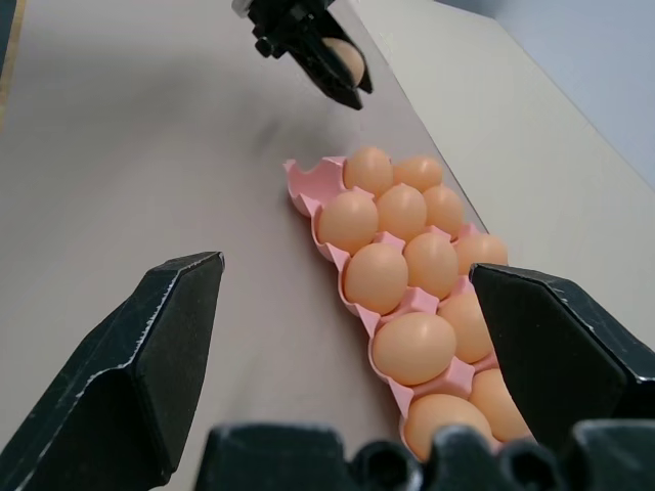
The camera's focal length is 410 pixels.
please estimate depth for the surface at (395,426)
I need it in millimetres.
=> I'd say 234 millimetres.
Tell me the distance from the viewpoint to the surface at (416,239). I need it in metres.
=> It's roughly 0.28 metres from the lens.
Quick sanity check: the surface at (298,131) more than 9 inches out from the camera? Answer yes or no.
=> Yes.
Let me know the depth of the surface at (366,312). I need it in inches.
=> It's roughly 9 inches from the lens.
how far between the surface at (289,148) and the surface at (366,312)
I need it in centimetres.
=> 18 centimetres
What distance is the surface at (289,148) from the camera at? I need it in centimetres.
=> 35 centimetres from the camera.
